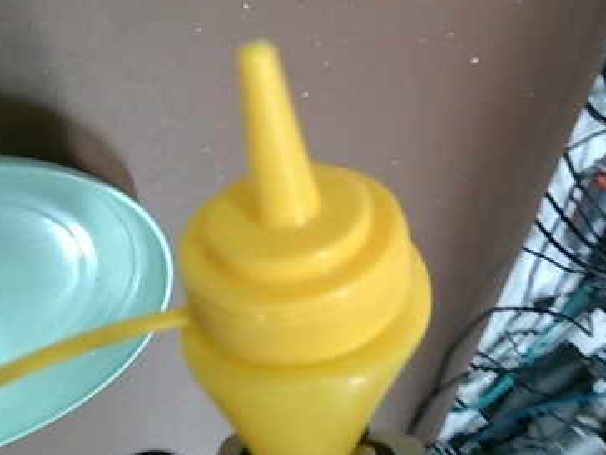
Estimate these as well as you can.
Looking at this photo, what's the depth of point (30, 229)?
approximately 31.8 cm
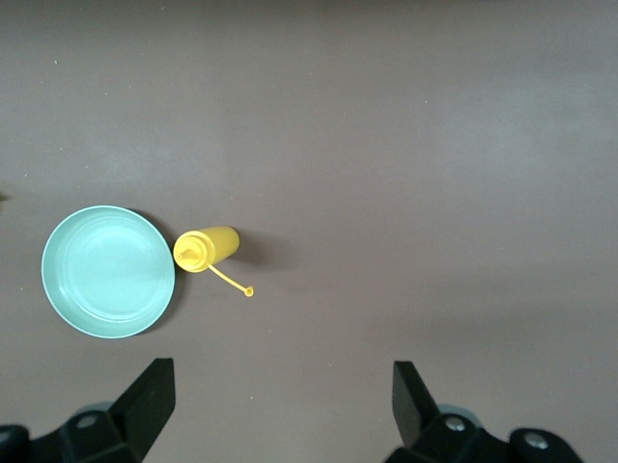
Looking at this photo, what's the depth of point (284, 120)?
approximately 54.6 cm
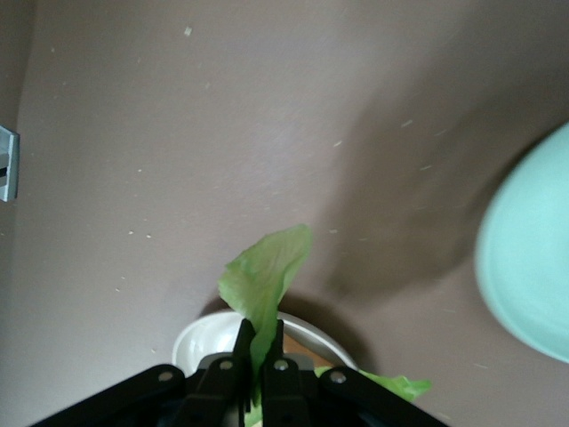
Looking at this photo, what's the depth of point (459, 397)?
approximately 31.1 cm
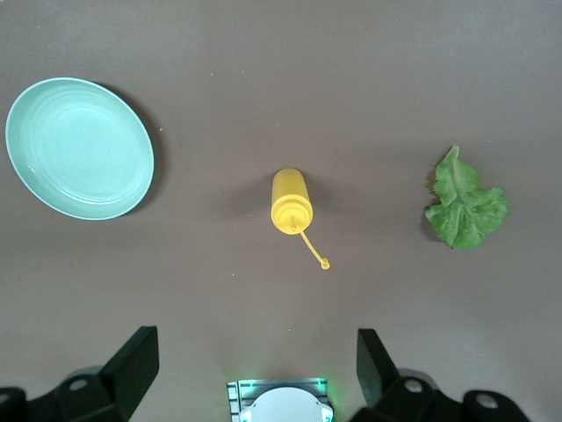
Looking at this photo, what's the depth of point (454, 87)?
approximately 46.7 cm
